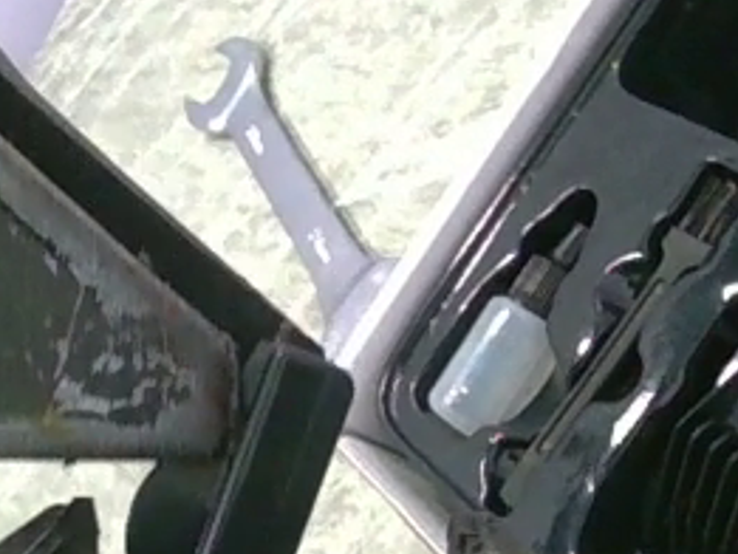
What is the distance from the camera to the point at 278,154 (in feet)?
1.559

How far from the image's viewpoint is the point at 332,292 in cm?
41.3

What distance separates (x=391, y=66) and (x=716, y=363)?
237mm

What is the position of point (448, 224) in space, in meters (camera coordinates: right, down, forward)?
(0.018, -0.012, 0.296)

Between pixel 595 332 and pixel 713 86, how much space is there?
0.231ft

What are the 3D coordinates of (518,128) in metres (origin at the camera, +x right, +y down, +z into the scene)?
(0.035, -0.034, 0.293)

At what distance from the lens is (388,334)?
0.297 m

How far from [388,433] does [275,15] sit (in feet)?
0.937

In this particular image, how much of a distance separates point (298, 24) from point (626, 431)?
1.023 feet

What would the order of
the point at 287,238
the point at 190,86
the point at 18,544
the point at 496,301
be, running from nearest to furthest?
the point at 18,544, the point at 496,301, the point at 287,238, the point at 190,86

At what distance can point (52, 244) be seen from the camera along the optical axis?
0.126 m

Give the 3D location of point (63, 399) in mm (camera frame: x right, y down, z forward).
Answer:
(-32, 13, 125)

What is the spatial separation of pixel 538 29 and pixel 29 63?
43.6cm

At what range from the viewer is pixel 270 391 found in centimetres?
12.6

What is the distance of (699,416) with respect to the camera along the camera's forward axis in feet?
0.777

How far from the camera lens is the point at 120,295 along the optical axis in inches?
4.94

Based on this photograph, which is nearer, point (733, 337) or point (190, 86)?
point (733, 337)

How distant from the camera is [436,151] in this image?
1.355 feet

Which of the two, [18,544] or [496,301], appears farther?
[496,301]

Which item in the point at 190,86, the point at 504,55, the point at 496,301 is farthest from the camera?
the point at 190,86

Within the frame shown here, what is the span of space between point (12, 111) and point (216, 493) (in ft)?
0.263

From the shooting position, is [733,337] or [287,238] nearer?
[733,337]

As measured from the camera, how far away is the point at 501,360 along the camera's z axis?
0.276 m
